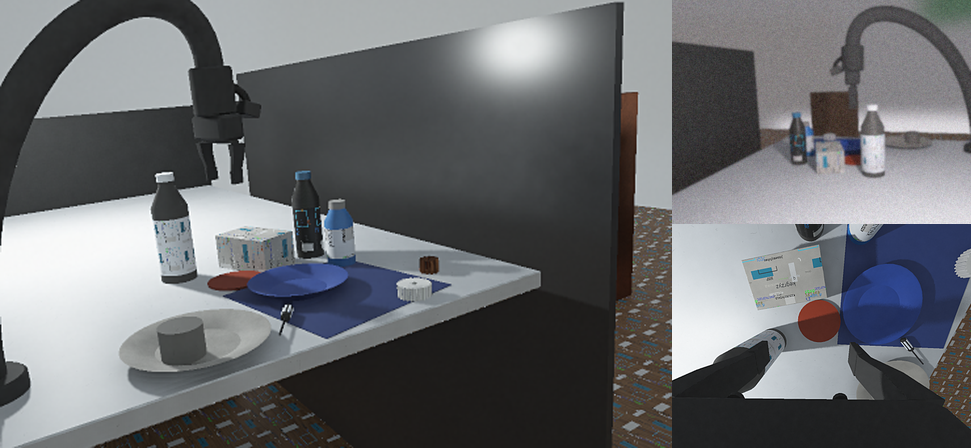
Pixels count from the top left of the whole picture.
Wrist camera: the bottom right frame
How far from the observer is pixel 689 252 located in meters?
0.24

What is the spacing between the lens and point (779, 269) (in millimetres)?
193

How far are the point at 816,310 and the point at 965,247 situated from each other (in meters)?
0.32

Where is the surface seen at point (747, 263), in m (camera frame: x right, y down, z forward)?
(-0.118, -0.116, 0.191)

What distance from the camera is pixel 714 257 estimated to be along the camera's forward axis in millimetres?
245

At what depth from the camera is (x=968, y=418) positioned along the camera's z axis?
153.4 cm

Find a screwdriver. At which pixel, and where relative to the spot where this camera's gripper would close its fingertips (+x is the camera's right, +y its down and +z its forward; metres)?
(908,346), offset (0.219, 0.011, 0.170)

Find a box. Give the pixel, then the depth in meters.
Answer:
[786, 277], 0.196 meters

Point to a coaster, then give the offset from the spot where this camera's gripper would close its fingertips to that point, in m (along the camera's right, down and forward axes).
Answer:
(819,321), offset (0.007, -0.049, 0.165)

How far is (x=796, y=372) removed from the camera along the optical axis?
1.064 feet

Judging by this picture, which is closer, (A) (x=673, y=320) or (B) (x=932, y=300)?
(B) (x=932, y=300)

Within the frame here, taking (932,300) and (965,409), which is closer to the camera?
(932,300)

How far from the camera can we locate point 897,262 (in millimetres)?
243

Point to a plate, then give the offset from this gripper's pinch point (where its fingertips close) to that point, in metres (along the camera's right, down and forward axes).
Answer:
[883, 303], offset (0.147, -0.085, 0.152)

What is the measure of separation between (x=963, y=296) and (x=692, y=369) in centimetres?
69.1

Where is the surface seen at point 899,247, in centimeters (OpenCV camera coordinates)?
(15.4, -17.4, 23.6)

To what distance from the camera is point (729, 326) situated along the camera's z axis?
0.29 meters

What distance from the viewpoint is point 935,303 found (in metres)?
0.27

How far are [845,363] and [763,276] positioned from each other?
260 millimetres

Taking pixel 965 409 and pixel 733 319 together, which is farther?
pixel 965 409

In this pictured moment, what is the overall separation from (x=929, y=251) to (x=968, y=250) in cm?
6.8
